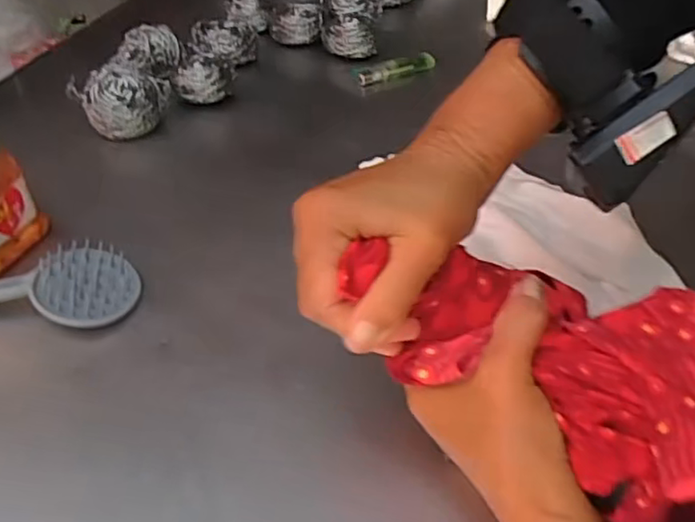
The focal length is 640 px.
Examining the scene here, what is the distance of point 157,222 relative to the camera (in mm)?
498

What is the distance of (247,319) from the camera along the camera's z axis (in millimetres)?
414

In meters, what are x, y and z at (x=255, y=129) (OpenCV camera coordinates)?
(-0.084, -0.121, 0.586)

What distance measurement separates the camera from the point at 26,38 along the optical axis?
4.746 ft

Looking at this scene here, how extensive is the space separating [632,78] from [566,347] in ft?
0.399

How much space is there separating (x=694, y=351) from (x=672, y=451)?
0.157 ft

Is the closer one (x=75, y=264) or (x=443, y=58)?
(x=75, y=264)

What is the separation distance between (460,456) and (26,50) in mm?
1480

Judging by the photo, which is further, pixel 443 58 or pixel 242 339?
pixel 443 58

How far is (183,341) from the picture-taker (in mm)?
408

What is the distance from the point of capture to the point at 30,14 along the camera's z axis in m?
1.504

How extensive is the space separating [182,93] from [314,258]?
399 mm

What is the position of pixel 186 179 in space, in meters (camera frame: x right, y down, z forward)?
(-0.136, -0.069, 0.543)

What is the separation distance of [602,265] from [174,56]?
0.457m

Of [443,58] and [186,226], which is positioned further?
[443,58]

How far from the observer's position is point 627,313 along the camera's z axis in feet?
0.956

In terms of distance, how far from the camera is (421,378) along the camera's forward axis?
29.8 centimetres

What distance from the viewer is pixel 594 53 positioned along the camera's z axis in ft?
0.861

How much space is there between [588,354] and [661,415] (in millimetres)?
38

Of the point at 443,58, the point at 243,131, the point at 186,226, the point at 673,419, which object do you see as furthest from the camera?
the point at 443,58

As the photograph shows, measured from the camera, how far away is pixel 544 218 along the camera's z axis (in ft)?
1.504

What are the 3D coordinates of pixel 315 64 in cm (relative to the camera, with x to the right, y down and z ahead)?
(-3.5, -21.7, 70.4)

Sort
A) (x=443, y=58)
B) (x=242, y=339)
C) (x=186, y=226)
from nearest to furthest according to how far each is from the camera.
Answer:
(x=242, y=339), (x=186, y=226), (x=443, y=58)
